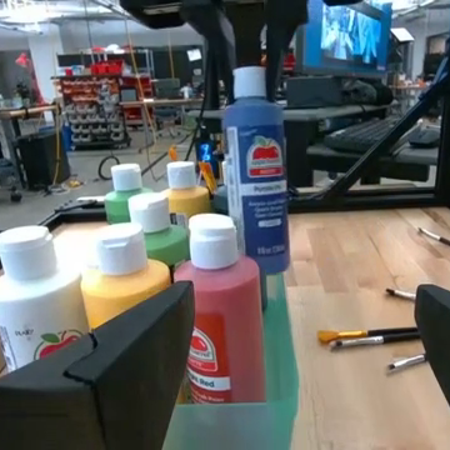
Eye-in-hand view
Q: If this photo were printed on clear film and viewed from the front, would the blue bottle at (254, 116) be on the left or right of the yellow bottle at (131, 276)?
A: Right.
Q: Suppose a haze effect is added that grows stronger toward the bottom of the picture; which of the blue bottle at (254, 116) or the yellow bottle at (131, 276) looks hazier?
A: The yellow bottle.
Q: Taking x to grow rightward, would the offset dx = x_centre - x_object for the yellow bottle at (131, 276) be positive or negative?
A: Positive.
